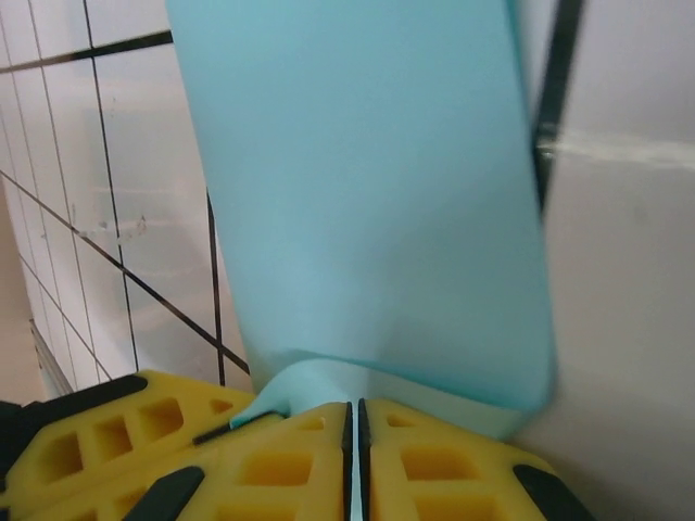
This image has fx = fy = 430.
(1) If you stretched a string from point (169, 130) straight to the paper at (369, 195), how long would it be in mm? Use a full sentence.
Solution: Point (169, 130) and the paper at (369, 195) sit about 95 mm from each other.
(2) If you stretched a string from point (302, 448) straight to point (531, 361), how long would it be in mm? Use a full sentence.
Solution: Point (302, 448) and point (531, 361) sit about 39 mm from each other.
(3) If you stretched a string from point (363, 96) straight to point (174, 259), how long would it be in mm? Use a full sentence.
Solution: Point (363, 96) and point (174, 259) sit about 115 mm from each other.
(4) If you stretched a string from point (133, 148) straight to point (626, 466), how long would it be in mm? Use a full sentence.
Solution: Point (133, 148) and point (626, 466) sit about 185 mm from each other.
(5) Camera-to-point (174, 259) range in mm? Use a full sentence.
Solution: Looking through the camera, point (174, 259) is about 166 mm away.
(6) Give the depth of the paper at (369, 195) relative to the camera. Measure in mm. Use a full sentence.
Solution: The camera sees the paper at (369, 195) at a depth of 84 mm.
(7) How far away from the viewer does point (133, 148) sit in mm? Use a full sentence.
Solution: Relative to the camera, point (133, 148) sits at a depth of 173 mm.
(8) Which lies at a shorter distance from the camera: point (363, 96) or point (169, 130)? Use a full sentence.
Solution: Of point (363, 96) and point (169, 130), the shallower in depth is point (363, 96).
